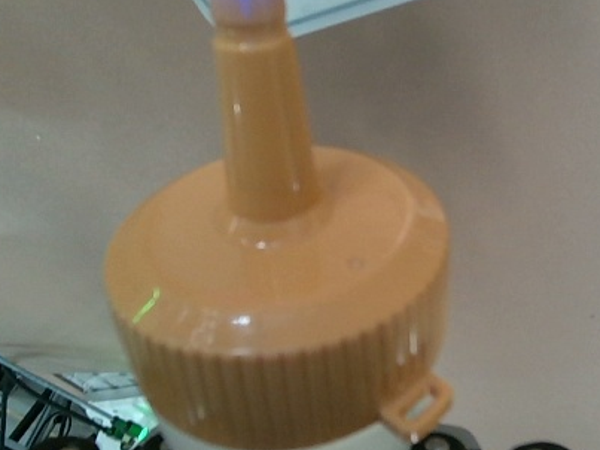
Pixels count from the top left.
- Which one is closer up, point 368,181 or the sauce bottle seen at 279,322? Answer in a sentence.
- The sauce bottle seen at 279,322 is nearer.
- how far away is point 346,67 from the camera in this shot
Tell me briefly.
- Roughly 257 millimetres.
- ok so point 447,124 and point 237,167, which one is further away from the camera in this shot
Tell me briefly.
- Point 447,124, by depth.
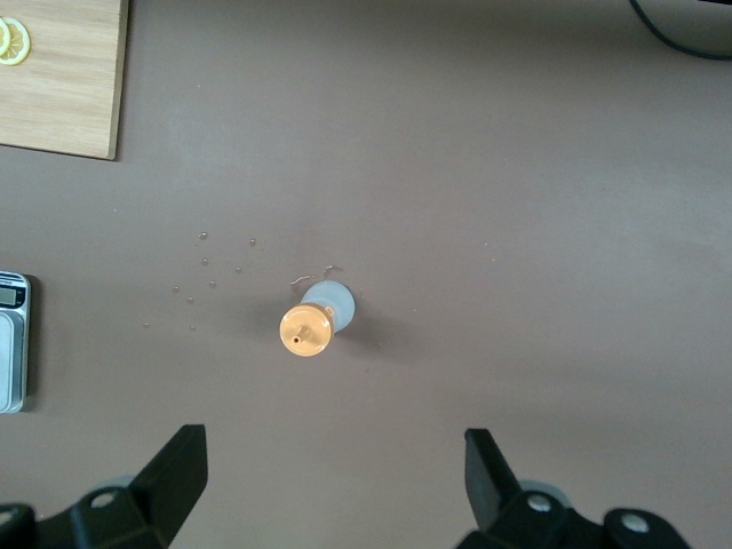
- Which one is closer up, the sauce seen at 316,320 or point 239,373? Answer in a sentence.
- The sauce seen at 316,320 is nearer.
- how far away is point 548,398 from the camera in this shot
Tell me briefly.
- Roughly 602 millimetres.
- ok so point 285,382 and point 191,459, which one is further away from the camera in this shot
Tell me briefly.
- Point 285,382, by depth.
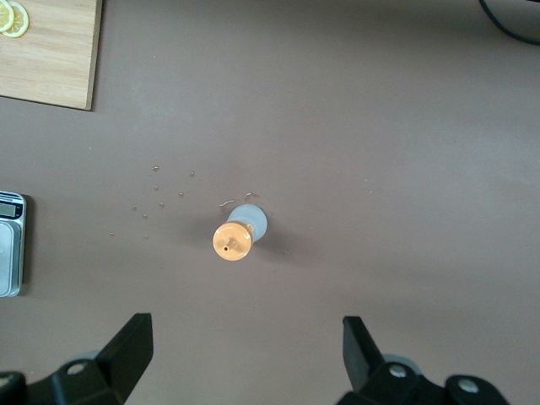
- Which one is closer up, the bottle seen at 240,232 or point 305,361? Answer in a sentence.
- The bottle seen at 240,232 is nearer.
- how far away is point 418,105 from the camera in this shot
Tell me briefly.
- Roughly 565 millimetres.
